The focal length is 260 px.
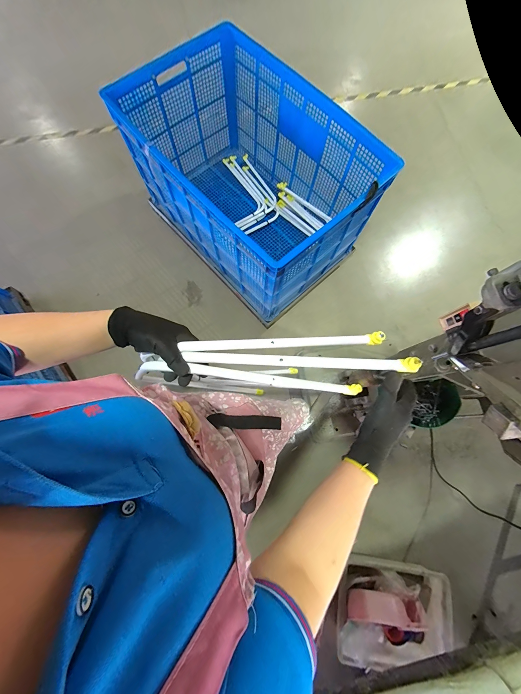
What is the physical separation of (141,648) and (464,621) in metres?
1.993

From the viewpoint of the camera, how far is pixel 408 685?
0.478 m

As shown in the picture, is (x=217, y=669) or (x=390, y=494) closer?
(x=217, y=669)

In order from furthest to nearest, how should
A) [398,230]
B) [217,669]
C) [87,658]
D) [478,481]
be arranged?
[398,230] > [478,481] > [217,669] > [87,658]

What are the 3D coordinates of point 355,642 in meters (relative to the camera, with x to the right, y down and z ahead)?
(0.412, 1.285, 1.116)

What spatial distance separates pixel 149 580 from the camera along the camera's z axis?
0.509 feet

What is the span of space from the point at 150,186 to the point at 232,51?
0.710m

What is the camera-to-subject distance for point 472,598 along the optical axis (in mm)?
1301

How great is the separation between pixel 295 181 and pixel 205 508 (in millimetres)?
1688

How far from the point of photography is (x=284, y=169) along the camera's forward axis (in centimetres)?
149.7

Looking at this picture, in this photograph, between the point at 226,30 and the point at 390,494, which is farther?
the point at 390,494

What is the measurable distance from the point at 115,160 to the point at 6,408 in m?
2.256

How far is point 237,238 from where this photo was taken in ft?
2.959

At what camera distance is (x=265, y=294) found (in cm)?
112.2

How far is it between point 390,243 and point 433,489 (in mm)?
1570

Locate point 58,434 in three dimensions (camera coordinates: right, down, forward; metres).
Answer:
(-0.144, 0.062, 0.183)

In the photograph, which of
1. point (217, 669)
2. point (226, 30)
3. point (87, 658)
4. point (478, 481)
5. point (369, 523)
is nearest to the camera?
point (87, 658)

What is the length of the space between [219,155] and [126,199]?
0.683 meters

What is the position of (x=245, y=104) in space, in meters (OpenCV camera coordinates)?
(-0.083, -1.333, 1.405)

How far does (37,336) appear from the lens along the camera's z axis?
341 mm

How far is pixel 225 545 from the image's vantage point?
0.664 ft

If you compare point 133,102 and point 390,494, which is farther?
point 390,494

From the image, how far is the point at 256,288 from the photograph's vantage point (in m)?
1.177
